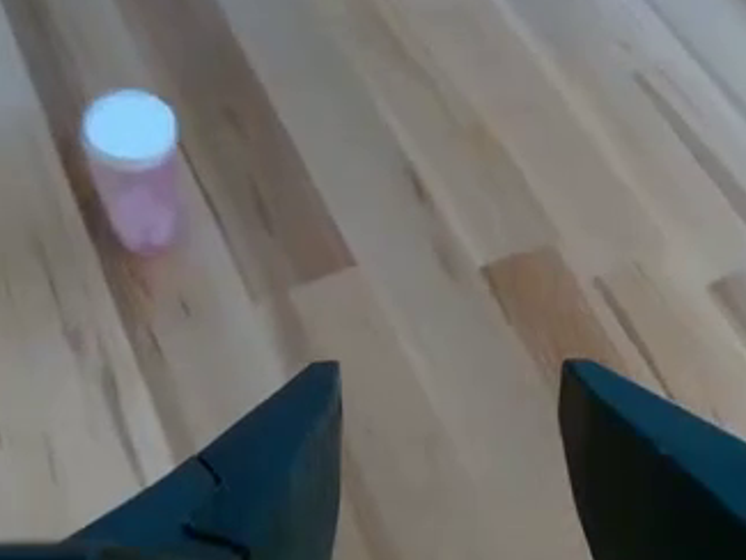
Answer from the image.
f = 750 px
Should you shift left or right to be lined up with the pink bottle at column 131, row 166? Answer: left
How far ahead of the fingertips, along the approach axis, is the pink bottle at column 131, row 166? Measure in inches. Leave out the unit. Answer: 4.8
